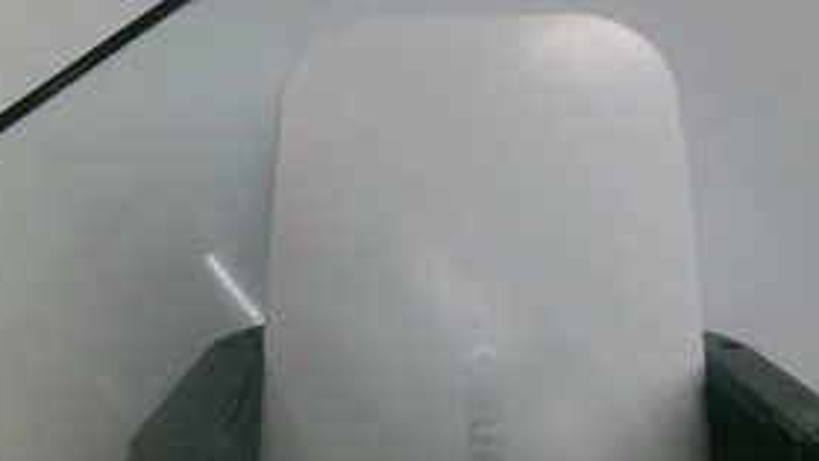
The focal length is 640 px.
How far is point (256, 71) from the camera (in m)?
0.125
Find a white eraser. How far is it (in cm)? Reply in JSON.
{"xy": [485, 447], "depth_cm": 8.3}
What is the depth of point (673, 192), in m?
0.092
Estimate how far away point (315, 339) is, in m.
0.088
